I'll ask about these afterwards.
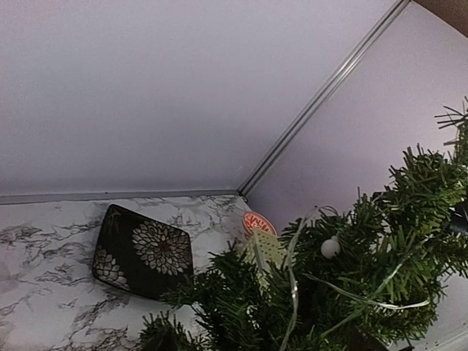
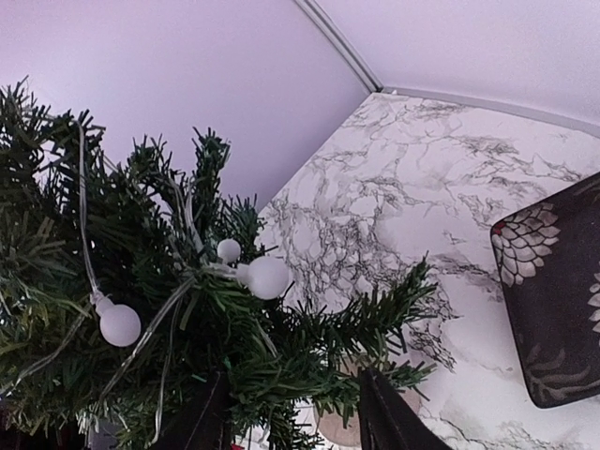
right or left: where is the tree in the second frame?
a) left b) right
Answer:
a) left
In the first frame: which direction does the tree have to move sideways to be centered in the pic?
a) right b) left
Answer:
b) left
